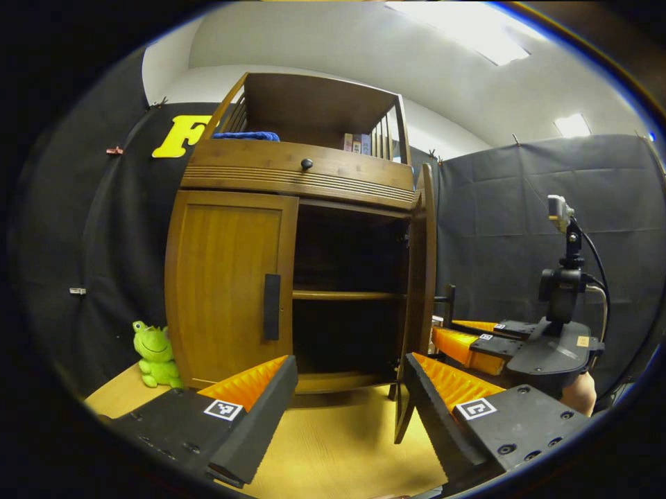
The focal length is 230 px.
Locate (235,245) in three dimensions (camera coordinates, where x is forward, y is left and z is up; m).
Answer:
(0.429, 0.202, 0.010)

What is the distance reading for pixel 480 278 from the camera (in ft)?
3.352

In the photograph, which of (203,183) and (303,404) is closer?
(203,183)

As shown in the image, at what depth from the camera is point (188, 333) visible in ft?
1.242

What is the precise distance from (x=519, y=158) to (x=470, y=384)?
56.16 inches

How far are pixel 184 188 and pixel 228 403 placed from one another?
509 mm

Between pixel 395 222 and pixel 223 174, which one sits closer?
pixel 223 174

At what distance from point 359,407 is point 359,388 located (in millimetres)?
100

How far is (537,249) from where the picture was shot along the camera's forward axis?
29.14 inches

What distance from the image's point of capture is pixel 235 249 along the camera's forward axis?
1.405 ft

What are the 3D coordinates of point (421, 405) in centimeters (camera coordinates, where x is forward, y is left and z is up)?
(8.2, -4.5, -9.3)

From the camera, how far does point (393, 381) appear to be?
515 millimetres

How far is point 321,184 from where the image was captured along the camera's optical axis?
19.12 inches

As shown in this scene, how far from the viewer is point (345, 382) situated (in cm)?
52.0

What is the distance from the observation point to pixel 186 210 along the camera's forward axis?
1.319ft

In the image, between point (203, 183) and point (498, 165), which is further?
point (498, 165)

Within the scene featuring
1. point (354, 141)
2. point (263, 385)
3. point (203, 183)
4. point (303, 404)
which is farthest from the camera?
point (354, 141)

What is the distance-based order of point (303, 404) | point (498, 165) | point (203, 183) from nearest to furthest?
point (203, 183)
point (303, 404)
point (498, 165)

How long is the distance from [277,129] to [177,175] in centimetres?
52.6

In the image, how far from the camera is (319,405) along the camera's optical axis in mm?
497

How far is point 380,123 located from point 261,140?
2.095ft

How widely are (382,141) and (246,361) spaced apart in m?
0.958

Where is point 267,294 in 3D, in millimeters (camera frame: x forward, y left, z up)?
(416, 130, -99)
